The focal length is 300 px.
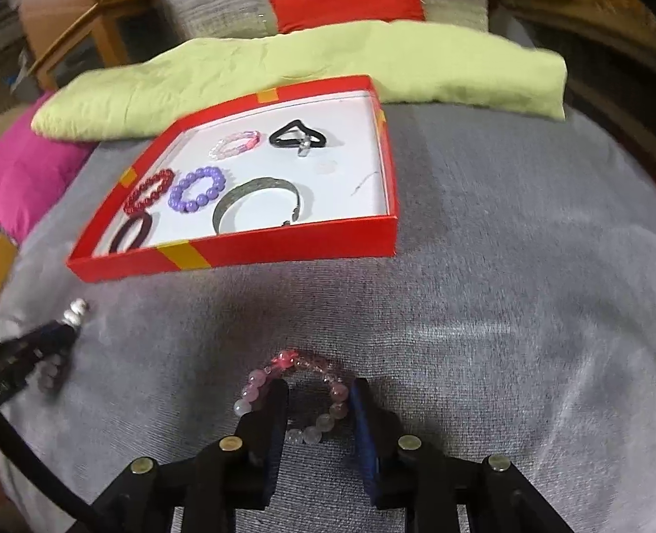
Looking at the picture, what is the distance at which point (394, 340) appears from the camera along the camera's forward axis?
0.431 feet

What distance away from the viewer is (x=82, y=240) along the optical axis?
205 millimetres

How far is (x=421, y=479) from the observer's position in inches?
2.22

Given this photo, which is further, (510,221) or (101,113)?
(101,113)

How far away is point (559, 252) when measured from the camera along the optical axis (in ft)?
0.50

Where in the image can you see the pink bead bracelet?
[291,394]

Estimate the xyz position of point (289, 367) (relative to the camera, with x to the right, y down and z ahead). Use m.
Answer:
(-0.017, 0.046, 0.129)

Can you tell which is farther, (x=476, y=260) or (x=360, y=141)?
(x=360, y=141)

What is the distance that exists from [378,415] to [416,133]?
25.8 cm

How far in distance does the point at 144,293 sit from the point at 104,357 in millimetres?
53

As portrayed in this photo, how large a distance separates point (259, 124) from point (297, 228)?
229 millimetres

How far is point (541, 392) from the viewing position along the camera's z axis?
0.10 metres

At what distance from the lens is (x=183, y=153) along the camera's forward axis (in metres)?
0.31

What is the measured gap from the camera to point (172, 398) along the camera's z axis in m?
0.13

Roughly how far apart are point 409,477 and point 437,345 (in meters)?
0.07

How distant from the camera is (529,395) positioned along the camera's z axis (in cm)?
10.2

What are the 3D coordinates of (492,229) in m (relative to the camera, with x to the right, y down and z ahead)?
(0.105, -0.027, 0.170)

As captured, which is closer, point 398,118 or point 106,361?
point 106,361
